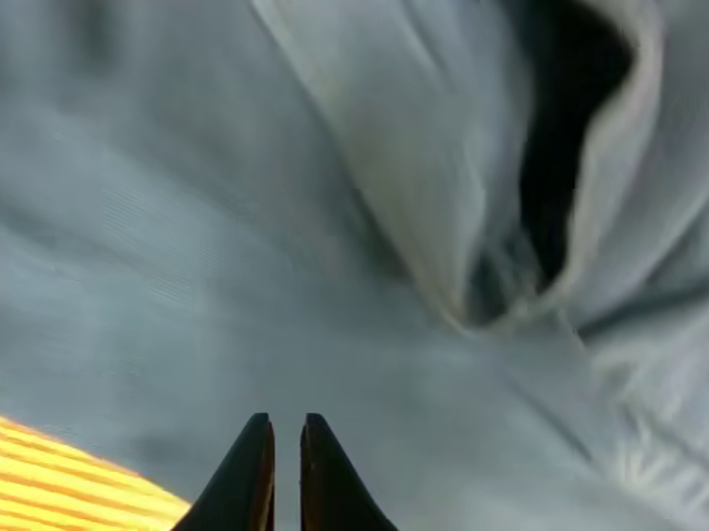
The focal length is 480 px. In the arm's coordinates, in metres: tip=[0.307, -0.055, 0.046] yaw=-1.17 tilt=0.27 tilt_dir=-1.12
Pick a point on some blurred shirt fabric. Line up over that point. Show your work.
Blurred shirt fabric: pixel (188, 221)
Spot straight below the gripper: (234, 284)
Offset right in the image ≈ -0.013 m
Offset up in the image ≈ 0.022 m
Image right, in the arm's axes = (cos(yaw), sin(yaw)) = (cos(-1.17), sin(-1.17)) = (0.390, -0.921)
Image up, in the arm's axes = (-sin(yaw), cos(yaw)) = (0.921, 0.390)
Move = offset right × image right + offset up × image up = -0.013 × (0.390, -0.921) + 0.022 × (0.921, 0.390) = (0.015, 0.021) m
Goal = tip + move = (0.307, -0.055) + (0.015, 0.021) = (0.322, -0.034) m
Distance to move = √(0.015² + 0.021²) = 0.026 m
Lined up already (within 0.02 m)? 0.026 ≥ 0.02, so no
